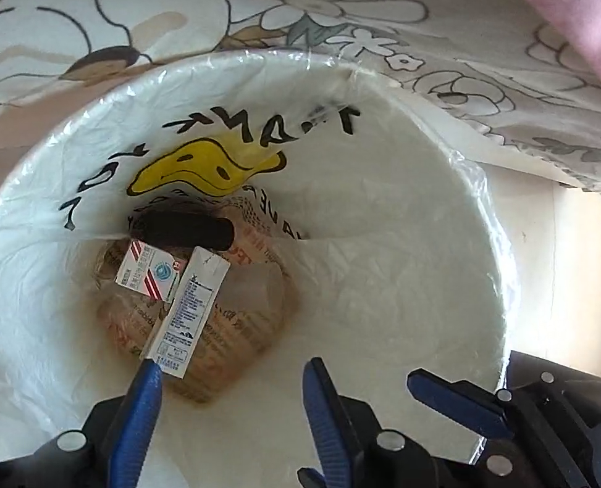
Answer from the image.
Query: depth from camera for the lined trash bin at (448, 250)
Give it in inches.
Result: That's 7.2 in.
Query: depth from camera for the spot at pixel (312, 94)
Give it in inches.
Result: That's 5.7 in.
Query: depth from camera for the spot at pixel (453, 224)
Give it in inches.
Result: That's 6.8 in.
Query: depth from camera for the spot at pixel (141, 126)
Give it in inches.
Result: That's 5.3 in.
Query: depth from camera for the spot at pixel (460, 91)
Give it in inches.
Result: That's 5.6 in.
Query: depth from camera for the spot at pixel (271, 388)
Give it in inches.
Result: That's 12.7 in.
